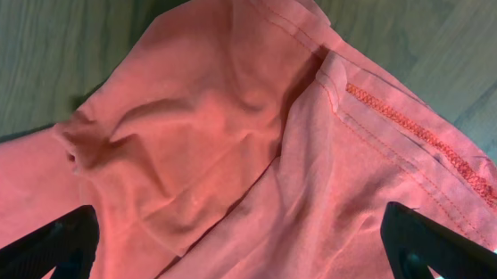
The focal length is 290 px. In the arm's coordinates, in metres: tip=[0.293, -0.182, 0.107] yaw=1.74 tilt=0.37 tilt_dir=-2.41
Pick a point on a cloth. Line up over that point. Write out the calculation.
Cloth: pixel (246, 142)
Spot straight below the gripper: (271, 152)
Gap right in the picture ≈ -0.018 m
Gap up in the picture ≈ 0.007 m
Picture right, in the arm's axes = (cos(yaw), sin(yaw)) = (cos(1.74), sin(1.74)) = (-0.168, 0.986)
Picture up, in the arm's axes = (-sin(yaw), cos(yaw)) = (-0.986, -0.168)
Move = gap right × picture right + gap up × picture up = -0.018 × (-0.168, 0.986) + 0.007 × (-0.986, -0.168) = (-0.004, -0.019) m
New position = tip + move = (0.293, -0.182) + (-0.004, -0.019) = (0.289, -0.201) m
Length of the move = √((-0.004)² + (-0.019)²) = 0.019 m
Lined up before moving (within 0.02 m)? 0.019 < 0.02, so yes
